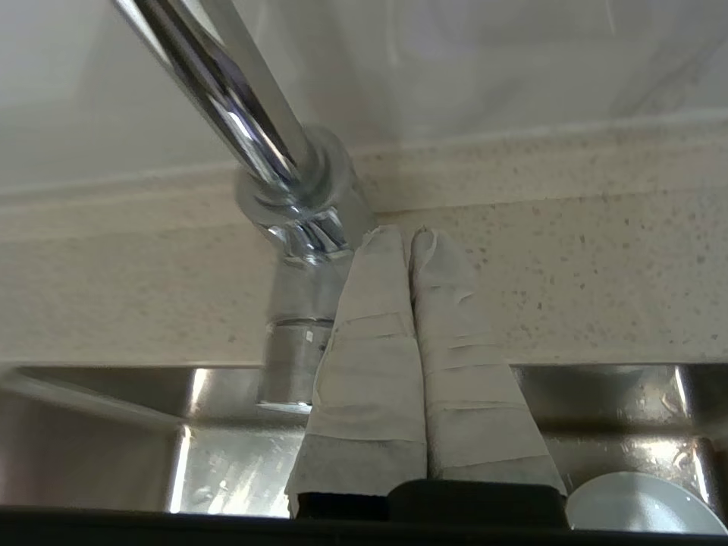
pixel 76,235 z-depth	37.3 centimeters
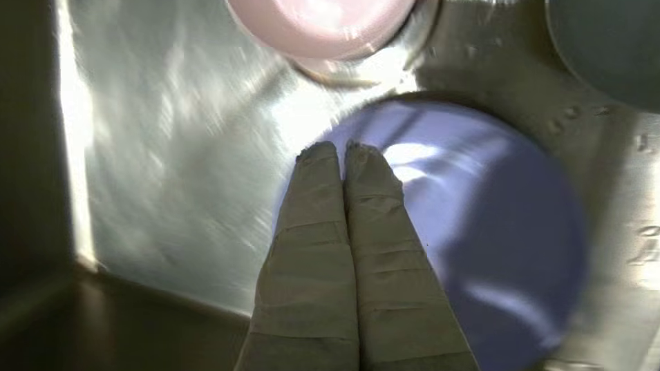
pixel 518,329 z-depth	30.6 centimeters
